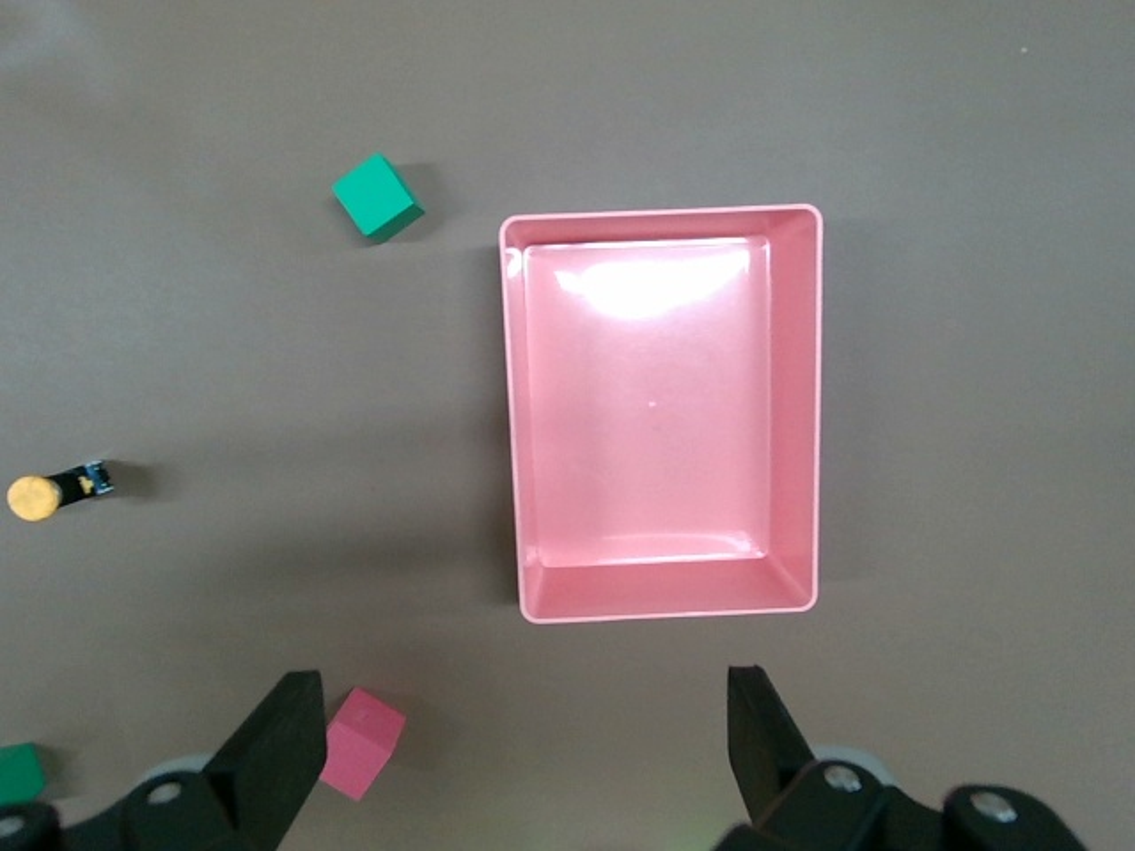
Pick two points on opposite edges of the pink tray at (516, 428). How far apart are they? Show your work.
Actual span ≈ 32.7 cm
Opposite edges: (660, 212), (676, 616)
Span in the image = √((676 − 660)² + (616 − 212)²) = 404 px
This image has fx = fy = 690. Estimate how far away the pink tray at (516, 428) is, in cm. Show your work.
Depth = focal length × actual span / span in the image = 690 × 32.7 / 404 = 55.8 cm
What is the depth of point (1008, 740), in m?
0.685
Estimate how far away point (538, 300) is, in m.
0.613
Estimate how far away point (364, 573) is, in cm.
65.5
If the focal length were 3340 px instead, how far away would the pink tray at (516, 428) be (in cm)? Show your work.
Depth = focal length × actual span / span in the image = 3340 × 32.7 / 404 = 270.3 cm
